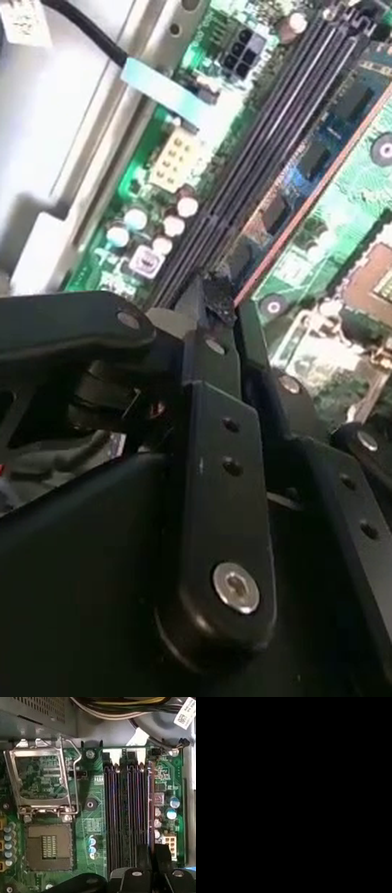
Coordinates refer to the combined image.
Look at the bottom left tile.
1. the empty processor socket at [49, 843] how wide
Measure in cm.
Probably around 4.0cm.
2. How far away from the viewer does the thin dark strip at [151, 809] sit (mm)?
About 240mm.
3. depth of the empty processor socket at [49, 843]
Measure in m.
It's about 0.244m away.
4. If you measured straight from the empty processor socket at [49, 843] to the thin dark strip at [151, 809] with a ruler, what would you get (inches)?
I get 3.7in.
